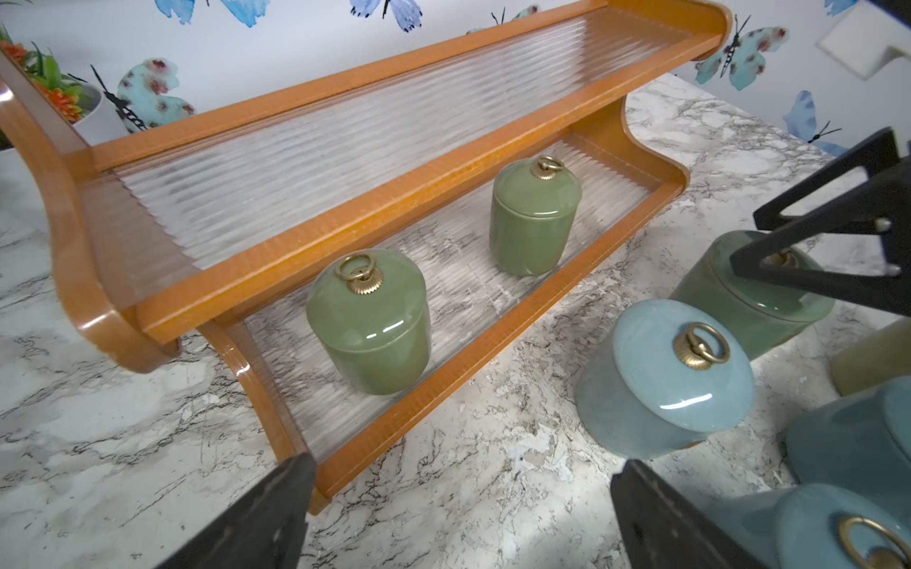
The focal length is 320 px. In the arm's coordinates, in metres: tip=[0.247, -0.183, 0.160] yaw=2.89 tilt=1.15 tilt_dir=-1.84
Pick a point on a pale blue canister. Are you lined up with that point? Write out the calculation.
Pale blue canister: at (811, 526)
Going straight down, the gripper lands at: (452, 522)
Offset right in the picture ≈ 0.162 m
Offset up in the picture ≈ -0.009 m
Picture right, in the arm's axes = (cos(yaw), sin(yaw)) = (cos(2.89), sin(2.89)) = (-0.969, 0.249)
Picture up, in the arm's axes = (-sin(yaw), cos(yaw)) = (-0.249, -0.969)
Move = offset right × picture right + offset up × picture up = 0.162 × (-0.969, 0.249) + (-0.009) × (-0.249, -0.969) = (-0.155, 0.049) m
Goal = tip + move = (0.247, -0.183) + (-0.155, 0.049) = (0.092, -0.134) m
Distance to move = √((-0.155)² + 0.049²) = 0.163 m
Lined up (within 0.02 m)? 0.163 ≥ 0.02, so no
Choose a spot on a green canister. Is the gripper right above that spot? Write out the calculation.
Green canister: at (368, 311)
Going straight down, the gripper lands at: (452, 522)
Offset right in the picture ≈ -0.050 m
Offset up in the picture ≈ 0.087 m
Picture right, in the arm's axes = (cos(yaw), sin(yaw)) = (cos(2.89), sin(2.89)) = (-0.969, 0.249)
Picture up, in the arm's axes = (-sin(yaw), cos(yaw)) = (-0.249, -0.969)
Move = offset right × picture right + offset up × picture up = -0.050 × (-0.969, 0.249) + 0.087 × (-0.249, -0.969) = (0.027, -0.097) m
Goal = tip + move = (0.247, -0.183) + (0.027, -0.097) = (0.274, -0.280) m
Distance to move = √(0.027² + (-0.097)²) = 0.101 m
Lined up (within 0.02 m)? 0.101 ≥ 0.02, so no
